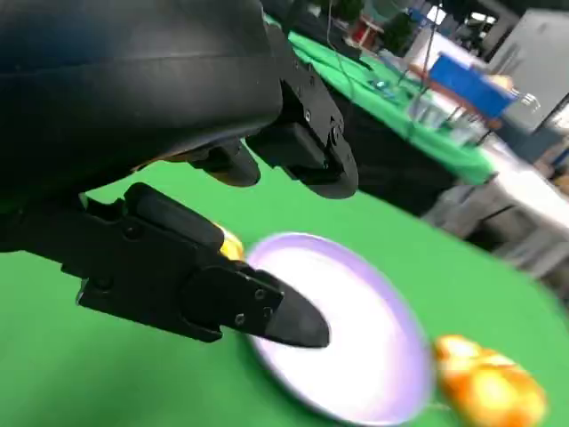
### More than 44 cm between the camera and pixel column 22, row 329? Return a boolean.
false

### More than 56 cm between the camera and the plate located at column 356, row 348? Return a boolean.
false

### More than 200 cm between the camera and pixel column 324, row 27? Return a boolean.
false

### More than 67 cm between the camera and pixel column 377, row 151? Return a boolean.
true

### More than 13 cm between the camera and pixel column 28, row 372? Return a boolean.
true

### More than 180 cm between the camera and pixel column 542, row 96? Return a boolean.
false

